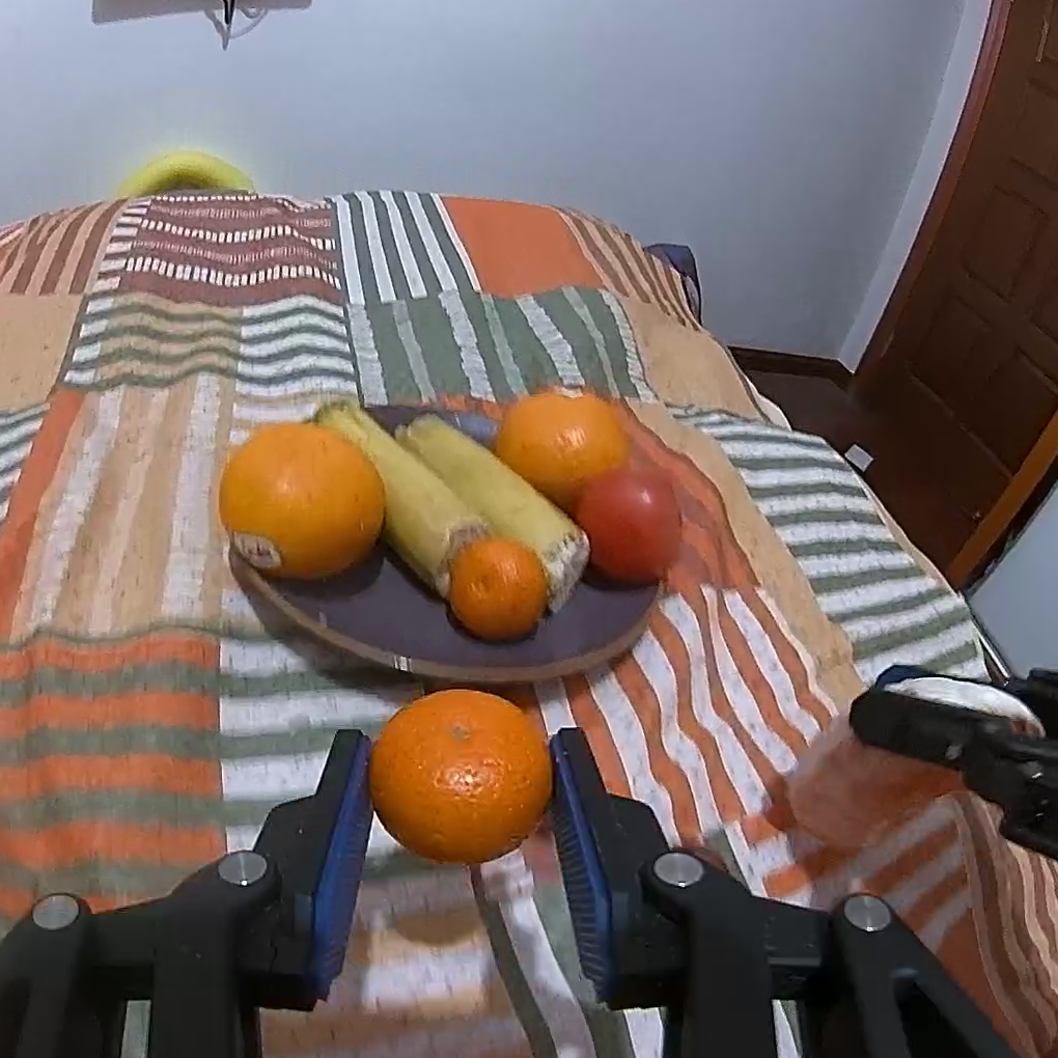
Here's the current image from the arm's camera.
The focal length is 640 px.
(1) Treated as a south-up map, would the large orange located at x=460, y=768 lie to the north of the red tomato located at x=627, y=510?
Solution: yes
(2) A list sorted from nearest to farthest from the camera puts the large orange located at x=460, y=768 before the red tomato located at x=627, y=510. Is that order correct or wrong?
Solution: correct
(3) If an outpainting tool extended the scene outward past the large orange located at x=460, y=768, away from the red tomato located at x=627, y=510, which border would grow, left or right?
Solution: left
(4) After mirroring the image left-to-right, would the red tomato located at x=627, y=510 sit to the right or left of the large orange located at x=460, y=768?
Solution: left
(5) Someone ordered these by distance from the lens, farthest first: the red tomato located at x=627, y=510, then the large orange located at x=460, y=768. Is that correct or wrong?
Solution: correct
